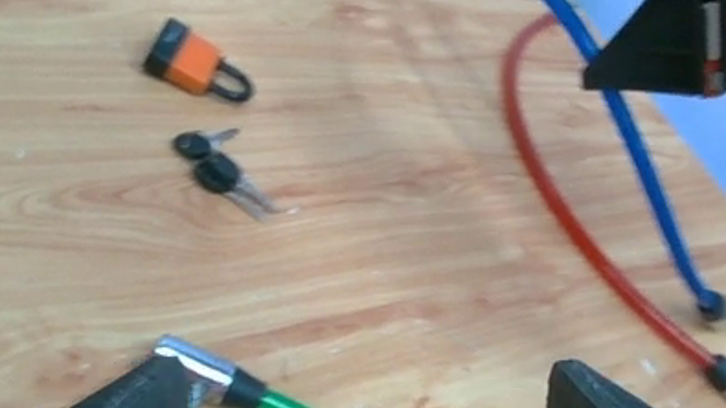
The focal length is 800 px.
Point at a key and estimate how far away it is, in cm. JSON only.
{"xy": [217, 173], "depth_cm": 48.3}
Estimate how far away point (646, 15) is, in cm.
43.8
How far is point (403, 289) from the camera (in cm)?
51.5
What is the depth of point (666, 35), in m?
0.43
